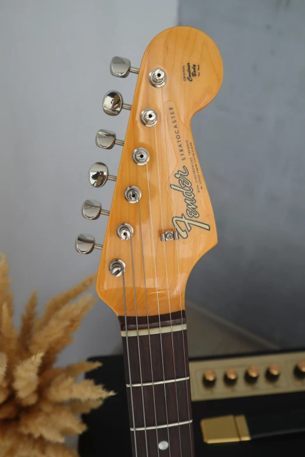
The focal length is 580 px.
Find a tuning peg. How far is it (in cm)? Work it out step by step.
Location: (121, 67)
Endpoints: (110, 63), (138, 72)
Size in the image = √((138 − 110)² + (72 − 63)²) = 29 px
Physical size ≈ 1.8 cm
Depth = focal length × physical size / size in the image = 580 × 1.8 / 29 = 36.0 cm
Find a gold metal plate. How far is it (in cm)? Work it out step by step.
Location: (225, 429)
Endpoints: (201, 430), (248, 428)
Size in the image = √((248 − 201)² + (430 − 428)²) = 47 px
Physical size ≈ 4.0 cm
Depth = focal length × physical size / size in the image = 580 × 4.0 / 47 = 49.4 cm
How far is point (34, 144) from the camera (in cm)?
52.9
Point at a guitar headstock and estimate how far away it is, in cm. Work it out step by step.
Location: (156, 178)
Endpoints: (137, 314), (179, 27)
Size in the image = √((179 − 137)² + (314 − 27)²) = 290 px
Physical size ≈ 19.6 cm
Depth = focal length × physical size / size in the image = 580 × 19.6 / 290 = 39.2 cm
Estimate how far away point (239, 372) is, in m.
0.532
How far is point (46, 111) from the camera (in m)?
0.525
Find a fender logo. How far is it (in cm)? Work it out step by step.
Location: (189, 205)
Endpoints: (183, 166), (187, 236)
Size in the image = √((187 − 183)² + (236 − 166)²) = 70 px
Physical size ≈ 4.9 cm
Depth = focal length × physical size / size in the image = 580 × 4.9 / 70 = 40.6 cm
